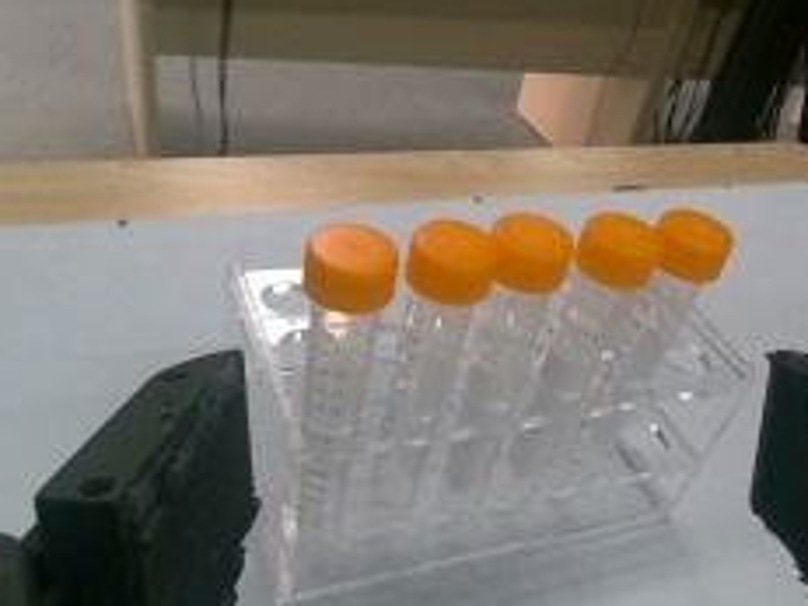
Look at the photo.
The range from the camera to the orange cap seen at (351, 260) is 16.6 centimetres.
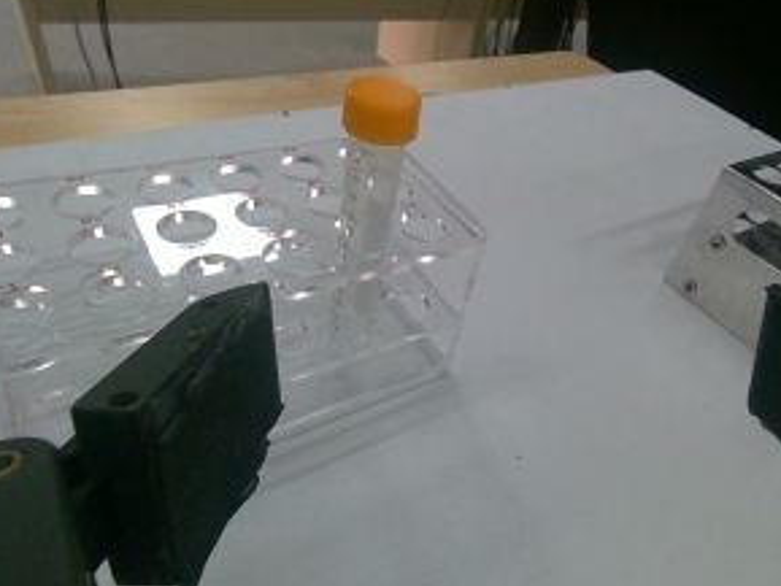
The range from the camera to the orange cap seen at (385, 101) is 15.5 centimetres.
